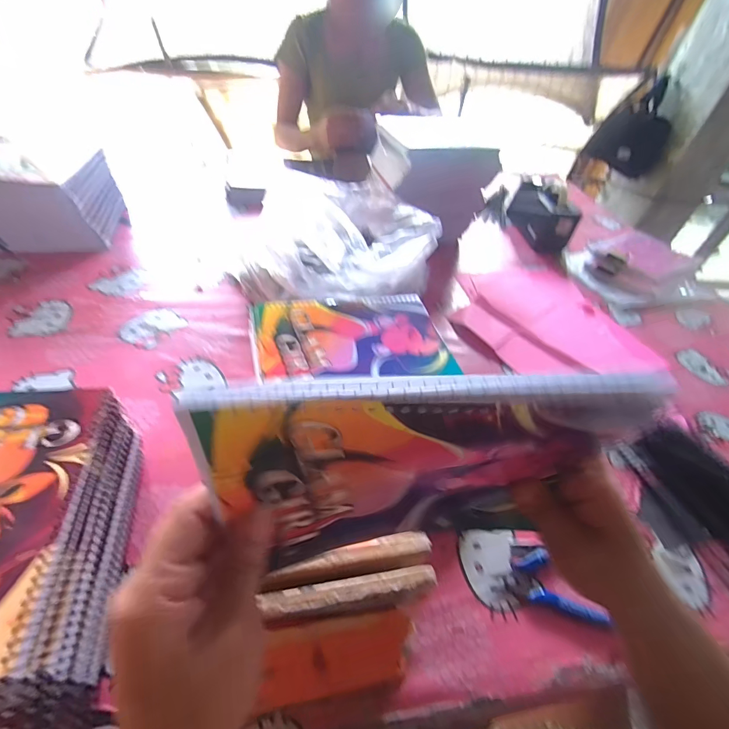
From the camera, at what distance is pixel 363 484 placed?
0.201 meters

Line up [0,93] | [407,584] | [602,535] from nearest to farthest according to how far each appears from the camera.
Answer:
[602,535] < [407,584] < [0,93]

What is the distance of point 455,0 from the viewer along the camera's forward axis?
160.0cm

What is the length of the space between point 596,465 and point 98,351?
57.8cm

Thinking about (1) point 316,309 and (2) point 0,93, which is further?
(2) point 0,93

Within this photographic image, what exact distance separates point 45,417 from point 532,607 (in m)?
0.444

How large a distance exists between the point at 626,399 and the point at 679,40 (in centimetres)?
245.1

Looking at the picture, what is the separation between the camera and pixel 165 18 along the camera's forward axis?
1.323 metres

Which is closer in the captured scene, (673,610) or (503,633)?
(673,610)

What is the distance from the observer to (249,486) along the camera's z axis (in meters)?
0.175

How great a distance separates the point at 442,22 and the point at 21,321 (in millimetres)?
1923

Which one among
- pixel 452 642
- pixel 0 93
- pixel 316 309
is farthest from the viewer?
pixel 0 93

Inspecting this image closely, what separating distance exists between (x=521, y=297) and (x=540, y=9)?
1653 mm

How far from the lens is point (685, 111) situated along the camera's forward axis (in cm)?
160.7

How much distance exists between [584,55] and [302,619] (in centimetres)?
228.2

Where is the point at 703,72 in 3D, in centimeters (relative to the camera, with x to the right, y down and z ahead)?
(137.4, -118.5, 154.8)

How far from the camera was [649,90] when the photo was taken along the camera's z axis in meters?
1.703

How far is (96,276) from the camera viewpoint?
2.039 feet

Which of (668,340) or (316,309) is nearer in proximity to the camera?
(316,309)

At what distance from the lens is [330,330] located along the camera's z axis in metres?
0.420

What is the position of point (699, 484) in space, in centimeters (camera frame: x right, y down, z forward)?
(38.3, 13.8, 43.6)

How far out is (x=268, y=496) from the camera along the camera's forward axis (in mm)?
186

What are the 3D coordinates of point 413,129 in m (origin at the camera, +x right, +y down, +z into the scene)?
(0.225, -1.089, 1.765)
